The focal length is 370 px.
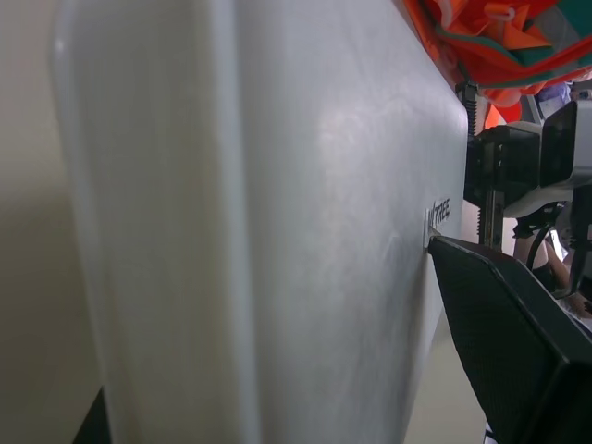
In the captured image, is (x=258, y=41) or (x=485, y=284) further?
(x=485, y=284)

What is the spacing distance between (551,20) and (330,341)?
0.372 metres

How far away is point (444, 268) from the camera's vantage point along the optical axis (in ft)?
0.293

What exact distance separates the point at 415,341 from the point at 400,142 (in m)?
0.055

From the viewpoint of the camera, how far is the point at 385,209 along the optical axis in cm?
7.4

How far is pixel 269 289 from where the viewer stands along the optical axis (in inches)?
2.02

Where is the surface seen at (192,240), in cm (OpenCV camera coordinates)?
(-1.3, 0.2, 4.7)

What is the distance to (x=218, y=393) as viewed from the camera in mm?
50

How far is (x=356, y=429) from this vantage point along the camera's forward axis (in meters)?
0.069

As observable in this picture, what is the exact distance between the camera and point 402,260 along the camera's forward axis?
85 millimetres

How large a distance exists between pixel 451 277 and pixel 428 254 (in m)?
0.022

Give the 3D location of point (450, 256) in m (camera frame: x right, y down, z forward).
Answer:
(0.037, 0.008, 0.087)

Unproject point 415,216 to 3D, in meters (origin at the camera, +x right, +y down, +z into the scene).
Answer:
(0.030, -0.002, 0.092)

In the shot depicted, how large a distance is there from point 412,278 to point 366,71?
0.171ft

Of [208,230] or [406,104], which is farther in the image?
[406,104]

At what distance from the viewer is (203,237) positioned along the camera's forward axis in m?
0.047

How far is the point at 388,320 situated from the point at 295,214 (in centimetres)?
3.9

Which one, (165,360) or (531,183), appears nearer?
(165,360)

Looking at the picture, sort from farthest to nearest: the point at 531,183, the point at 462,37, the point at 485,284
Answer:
the point at 462,37 > the point at 531,183 > the point at 485,284

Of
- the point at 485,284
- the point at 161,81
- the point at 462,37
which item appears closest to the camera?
the point at 161,81

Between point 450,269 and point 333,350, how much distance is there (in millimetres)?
40

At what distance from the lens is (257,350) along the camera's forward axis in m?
0.051

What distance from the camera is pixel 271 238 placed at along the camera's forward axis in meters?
0.051
